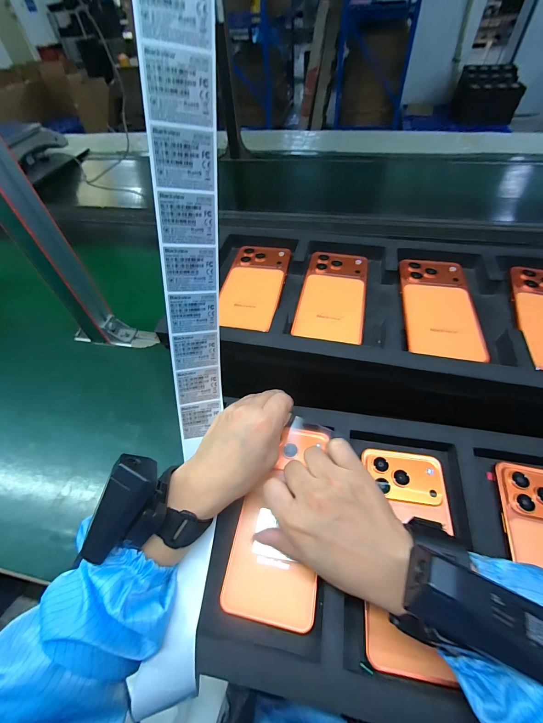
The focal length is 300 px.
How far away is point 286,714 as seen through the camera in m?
0.383

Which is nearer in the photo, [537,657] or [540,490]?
[537,657]

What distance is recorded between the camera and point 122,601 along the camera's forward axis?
208 millimetres

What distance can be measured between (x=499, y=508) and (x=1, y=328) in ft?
2.858

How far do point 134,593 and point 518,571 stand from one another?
0.259 metres

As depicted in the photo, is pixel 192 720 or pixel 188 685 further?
pixel 192 720

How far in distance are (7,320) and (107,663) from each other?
0.686 meters

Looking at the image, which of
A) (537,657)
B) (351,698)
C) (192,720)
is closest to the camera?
(537,657)

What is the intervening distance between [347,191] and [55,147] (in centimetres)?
199.7

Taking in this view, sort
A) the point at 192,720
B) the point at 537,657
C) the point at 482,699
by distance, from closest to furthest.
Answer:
the point at 537,657 < the point at 482,699 < the point at 192,720

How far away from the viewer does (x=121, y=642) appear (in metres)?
0.201

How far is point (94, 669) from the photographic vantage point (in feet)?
0.660

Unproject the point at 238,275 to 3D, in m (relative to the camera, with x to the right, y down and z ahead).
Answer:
(-0.043, -0.111, 0.391)

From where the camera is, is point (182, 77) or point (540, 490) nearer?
point (182, 77)

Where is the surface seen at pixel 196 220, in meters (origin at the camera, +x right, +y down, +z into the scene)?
(-0.056, -0.106, 0.227)

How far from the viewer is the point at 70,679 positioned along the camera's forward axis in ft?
0.643

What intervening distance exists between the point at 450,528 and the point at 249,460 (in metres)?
0.187

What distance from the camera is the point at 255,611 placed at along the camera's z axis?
0.784 ft

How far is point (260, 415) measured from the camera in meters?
0.258

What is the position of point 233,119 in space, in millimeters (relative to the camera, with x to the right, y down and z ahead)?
(-132, -831, 1038)

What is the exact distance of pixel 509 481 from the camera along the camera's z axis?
0.282m

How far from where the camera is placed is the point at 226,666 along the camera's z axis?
215mm

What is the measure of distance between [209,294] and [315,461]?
167mm
